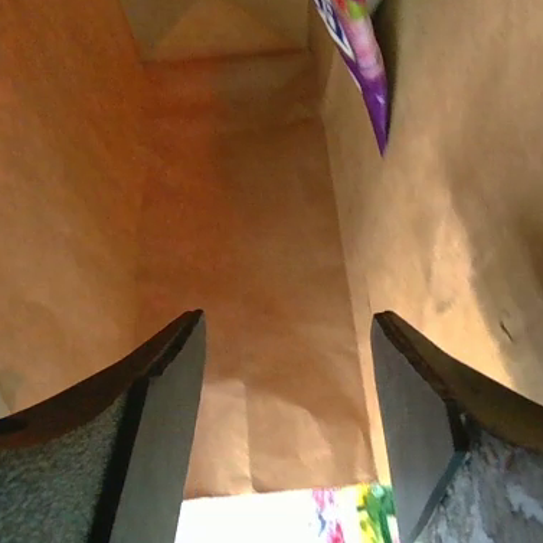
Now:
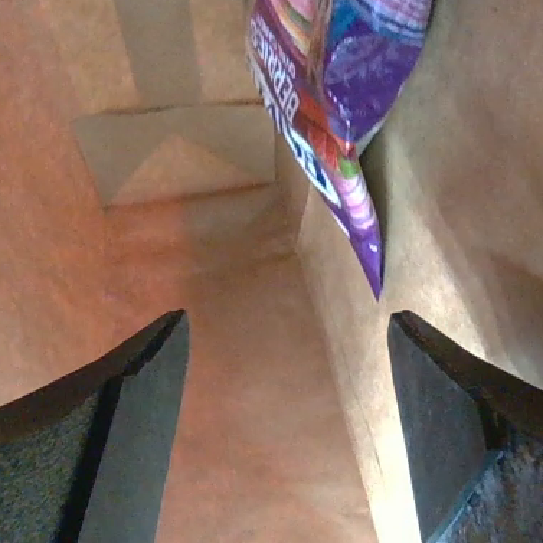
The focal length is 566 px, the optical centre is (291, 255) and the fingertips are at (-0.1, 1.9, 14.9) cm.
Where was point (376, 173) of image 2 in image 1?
[387, 25]
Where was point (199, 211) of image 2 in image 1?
[233, 71]
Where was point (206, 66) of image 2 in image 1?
out of view
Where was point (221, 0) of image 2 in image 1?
out of view
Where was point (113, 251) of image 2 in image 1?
[148, 105]
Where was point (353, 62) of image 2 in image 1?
out of view
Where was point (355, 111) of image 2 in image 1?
out of view
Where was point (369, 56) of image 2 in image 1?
out of view
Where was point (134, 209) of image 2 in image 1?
[171, 65]
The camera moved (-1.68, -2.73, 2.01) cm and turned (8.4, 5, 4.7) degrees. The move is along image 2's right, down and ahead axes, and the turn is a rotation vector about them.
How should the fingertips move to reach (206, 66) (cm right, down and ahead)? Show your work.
In image 1: out of view, so can't triangulate
Depth ≈ 27.0 cm
Right of the camera = (x − centre x) × depth / focal length = (206 − 291) × 27.0 / 566 = -4.1 cm
Down from the camera = (y − centre y) × depth / focal length = (66 − 255) × 27.0 / 566 = -9.0 cm
Offset = (right, down, depth) − fingertips = (-4.1, -9.0, 27.0) − (-0.1, 1.9, 14.9) = (-4.0, -10.9, 12.1) cm
Is that point where the fingertips would close? no
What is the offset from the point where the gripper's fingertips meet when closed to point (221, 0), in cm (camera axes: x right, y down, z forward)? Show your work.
In image 1: out of view, so can't triangulate
Depth ≈ 24.5 cm
Right of the camera = (x − centre x) × depth / focal length = (221 − 291) × 24.5 / 566 = -3.0 cm
Down from the camera = (y − centre y) × depth / focal length = (0 − 255) × 24.5 / 566 = -11.0 cm
Offset = (right, down, depth) − fingertips = (-3.0, -11.0, 24.5) − (-0.1, 1.9, 14.9) = (-2.9, -12.9, 9.6) cm
Is that point where the fingertips would close? no
